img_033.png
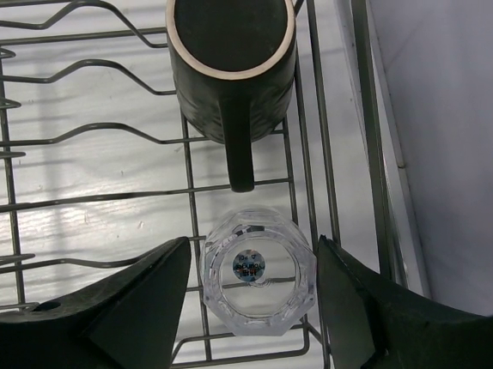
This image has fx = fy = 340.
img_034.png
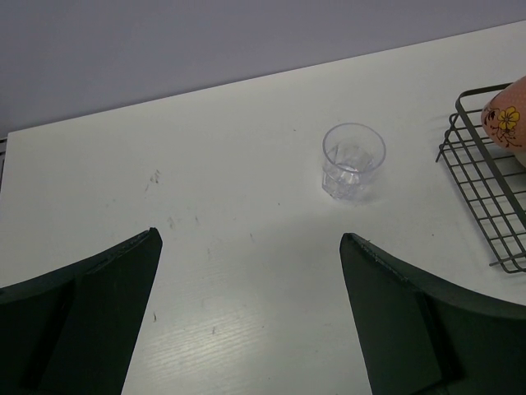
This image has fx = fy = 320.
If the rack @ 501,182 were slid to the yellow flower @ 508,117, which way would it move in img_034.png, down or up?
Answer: up
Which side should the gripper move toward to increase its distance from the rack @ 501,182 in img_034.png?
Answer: left
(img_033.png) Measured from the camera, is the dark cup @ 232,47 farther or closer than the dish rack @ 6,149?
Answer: closer
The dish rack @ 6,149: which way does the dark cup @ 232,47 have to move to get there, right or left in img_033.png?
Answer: left
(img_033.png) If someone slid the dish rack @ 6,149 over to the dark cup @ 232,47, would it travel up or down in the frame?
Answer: up
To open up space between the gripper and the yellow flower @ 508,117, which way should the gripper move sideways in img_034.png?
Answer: left
